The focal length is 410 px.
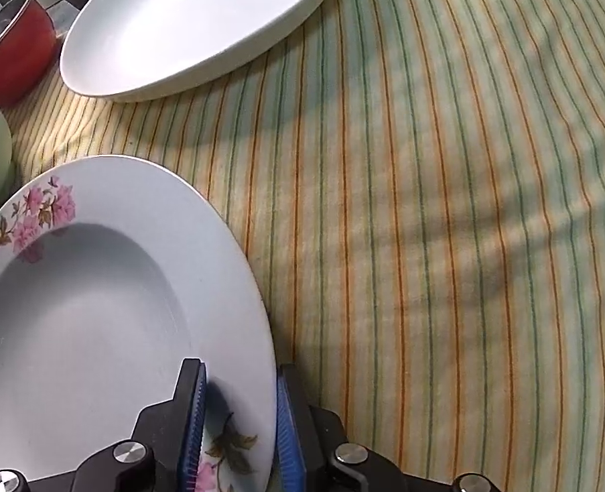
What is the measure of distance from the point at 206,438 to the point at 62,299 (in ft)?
0.336

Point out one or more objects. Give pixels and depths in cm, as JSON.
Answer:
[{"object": "pink-flowered plate", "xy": [78, 342], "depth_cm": 15.8}, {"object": "striped cloth", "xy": [500, 222], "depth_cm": 13.5}]

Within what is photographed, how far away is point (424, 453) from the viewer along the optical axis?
118mm

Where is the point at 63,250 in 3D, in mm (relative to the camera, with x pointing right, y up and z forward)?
(-106, -1, 163)

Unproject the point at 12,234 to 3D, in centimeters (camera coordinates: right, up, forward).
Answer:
(-14.1, 0.8, 16.8)

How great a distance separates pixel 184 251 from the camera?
13.6 cm

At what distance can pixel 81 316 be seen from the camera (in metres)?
0.161

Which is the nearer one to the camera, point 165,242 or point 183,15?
point 165,242

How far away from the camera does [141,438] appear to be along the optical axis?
0.257 ft

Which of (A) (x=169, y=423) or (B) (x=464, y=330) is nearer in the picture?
(A) (x=169, y=423)

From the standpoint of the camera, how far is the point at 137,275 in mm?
151

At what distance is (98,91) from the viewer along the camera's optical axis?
0.174 m

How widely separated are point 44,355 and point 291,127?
15.3 cm

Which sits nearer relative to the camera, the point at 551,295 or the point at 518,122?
the point at 551,295

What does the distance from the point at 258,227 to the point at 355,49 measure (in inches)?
3.73

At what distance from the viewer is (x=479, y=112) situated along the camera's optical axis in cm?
14.9

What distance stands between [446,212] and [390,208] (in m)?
0.021

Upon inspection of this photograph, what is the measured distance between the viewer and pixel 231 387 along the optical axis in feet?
0.382
